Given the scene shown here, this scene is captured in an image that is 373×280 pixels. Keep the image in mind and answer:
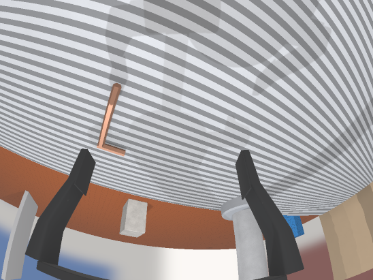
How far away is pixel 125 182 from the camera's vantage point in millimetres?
251

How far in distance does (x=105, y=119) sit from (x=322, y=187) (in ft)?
1.453

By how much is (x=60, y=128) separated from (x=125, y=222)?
1.656 m

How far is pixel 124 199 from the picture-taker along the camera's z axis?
1.736 metres

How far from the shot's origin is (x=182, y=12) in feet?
0.315

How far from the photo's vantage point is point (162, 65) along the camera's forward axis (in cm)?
12.4

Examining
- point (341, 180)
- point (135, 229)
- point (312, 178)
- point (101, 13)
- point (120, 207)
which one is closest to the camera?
point (101, 13)

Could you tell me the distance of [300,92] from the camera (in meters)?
0.143

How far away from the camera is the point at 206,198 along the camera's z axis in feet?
0.971

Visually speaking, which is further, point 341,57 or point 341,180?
point 341,180

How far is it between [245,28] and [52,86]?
6.62 inches

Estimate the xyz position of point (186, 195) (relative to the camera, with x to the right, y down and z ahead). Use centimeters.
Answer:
(0.0, 9.1, 28.4)

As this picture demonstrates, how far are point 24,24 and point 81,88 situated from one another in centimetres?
8.1

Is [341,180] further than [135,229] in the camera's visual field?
No

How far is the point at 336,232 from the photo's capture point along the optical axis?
0.458 meters

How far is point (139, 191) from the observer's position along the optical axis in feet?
0.886

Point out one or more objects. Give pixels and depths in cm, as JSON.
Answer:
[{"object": "hex key", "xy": [107, 120], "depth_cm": 15.4}]

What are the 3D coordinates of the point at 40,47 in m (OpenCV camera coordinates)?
(-0.119, -0.075, 0.098)
